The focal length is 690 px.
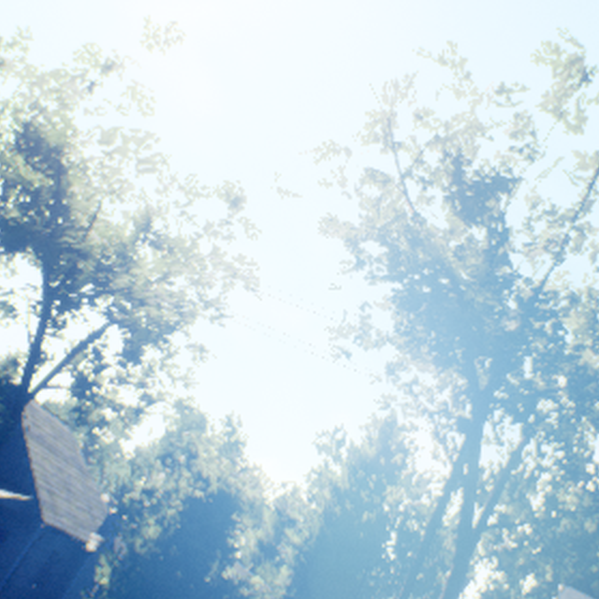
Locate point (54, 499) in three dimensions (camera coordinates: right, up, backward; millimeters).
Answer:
(-10678, -8872, -31961)

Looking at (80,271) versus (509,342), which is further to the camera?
(80,271)

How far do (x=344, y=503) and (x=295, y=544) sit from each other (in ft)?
23.8

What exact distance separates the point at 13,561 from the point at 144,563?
16527mm

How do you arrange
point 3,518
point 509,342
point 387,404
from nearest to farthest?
1. point 509,342
2. point 387,404
3. point 3,518

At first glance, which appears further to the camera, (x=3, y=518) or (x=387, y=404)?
(x=3, y=518)

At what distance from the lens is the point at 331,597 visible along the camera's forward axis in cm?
5938

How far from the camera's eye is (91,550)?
3326cm

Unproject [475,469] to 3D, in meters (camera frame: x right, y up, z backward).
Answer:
(5.74, -5.41, -21.59)

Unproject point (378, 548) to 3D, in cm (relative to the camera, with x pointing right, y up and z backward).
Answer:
(700, -2087, -5756)

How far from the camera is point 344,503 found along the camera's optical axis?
56.6 m

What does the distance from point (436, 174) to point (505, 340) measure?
5.89 m

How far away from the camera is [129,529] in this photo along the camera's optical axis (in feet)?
52.6

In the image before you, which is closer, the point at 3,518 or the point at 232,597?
the point at 232,597

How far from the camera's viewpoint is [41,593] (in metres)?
32.2

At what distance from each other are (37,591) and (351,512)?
100 ft

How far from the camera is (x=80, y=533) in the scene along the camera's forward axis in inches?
1304

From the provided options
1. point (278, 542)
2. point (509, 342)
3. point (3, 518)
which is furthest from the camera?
point (278, 542)

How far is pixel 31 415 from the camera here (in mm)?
33619

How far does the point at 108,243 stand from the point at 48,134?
3.73m

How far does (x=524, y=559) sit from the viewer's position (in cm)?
2269

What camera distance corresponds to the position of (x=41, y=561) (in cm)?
3127

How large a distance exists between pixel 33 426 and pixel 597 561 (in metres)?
57.3
